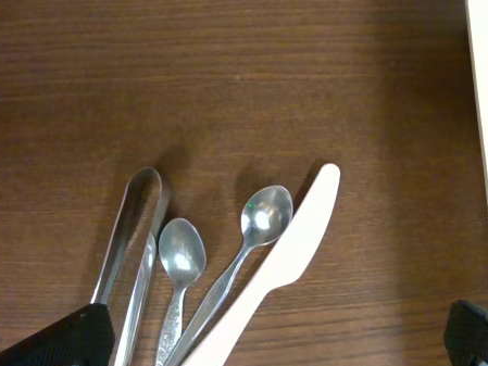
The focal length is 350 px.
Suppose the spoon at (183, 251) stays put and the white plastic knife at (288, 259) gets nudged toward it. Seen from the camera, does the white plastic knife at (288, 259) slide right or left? left
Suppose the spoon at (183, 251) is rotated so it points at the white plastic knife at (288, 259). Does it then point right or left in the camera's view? right
